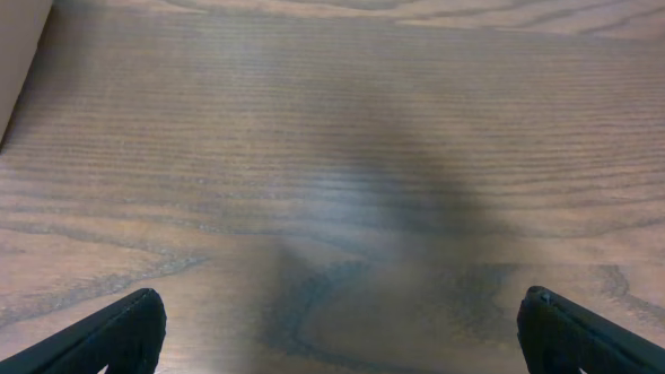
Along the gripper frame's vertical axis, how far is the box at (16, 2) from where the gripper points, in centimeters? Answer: 7.9 cm up
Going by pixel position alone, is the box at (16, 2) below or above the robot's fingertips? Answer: above
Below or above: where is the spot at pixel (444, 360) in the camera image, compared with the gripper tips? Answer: below
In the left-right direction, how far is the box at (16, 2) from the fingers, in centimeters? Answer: 19.6 cm to the left
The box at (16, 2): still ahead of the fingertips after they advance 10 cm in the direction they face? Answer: yes
